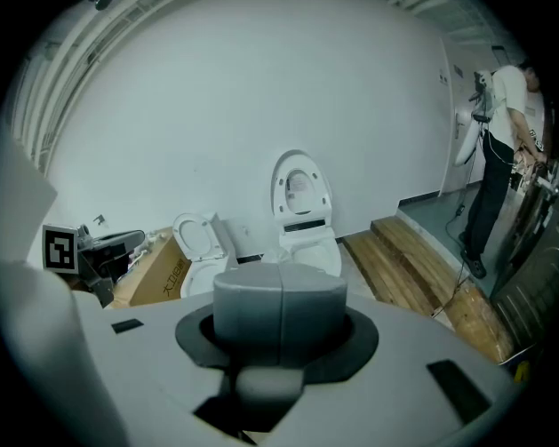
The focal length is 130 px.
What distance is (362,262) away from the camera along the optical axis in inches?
42.67

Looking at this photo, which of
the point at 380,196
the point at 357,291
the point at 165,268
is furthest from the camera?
the point at 380,196

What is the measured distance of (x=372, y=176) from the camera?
104.4 centimetres

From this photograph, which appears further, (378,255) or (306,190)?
(378,255)

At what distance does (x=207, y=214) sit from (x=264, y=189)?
0.49 m

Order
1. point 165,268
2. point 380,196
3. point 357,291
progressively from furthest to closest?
point 380,196 → point 357,291 → point 165,268

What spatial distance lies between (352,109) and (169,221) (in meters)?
1.86

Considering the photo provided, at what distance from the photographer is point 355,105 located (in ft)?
2.36

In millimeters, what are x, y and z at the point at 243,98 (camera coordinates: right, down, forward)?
(-240, -824, 671)

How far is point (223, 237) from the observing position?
3.445 ft

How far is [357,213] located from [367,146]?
2.125 feet

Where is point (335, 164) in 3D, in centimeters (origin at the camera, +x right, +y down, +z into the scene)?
(44.6, -46.6, 97.3)

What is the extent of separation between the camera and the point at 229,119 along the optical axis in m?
0.74

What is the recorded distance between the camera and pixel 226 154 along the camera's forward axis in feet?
2.84

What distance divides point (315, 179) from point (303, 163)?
5.70 inches

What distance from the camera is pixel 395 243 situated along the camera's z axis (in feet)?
3.36

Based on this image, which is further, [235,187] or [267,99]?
[235,187]

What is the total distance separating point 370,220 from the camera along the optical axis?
132.1 centimetres

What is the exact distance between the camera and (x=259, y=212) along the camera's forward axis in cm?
114.4

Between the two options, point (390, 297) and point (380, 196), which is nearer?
point (390, 297)

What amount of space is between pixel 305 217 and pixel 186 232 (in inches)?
36.04

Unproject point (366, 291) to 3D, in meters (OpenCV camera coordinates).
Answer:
(0.740, 0.579, 0.964)

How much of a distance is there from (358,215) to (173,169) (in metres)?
1.74
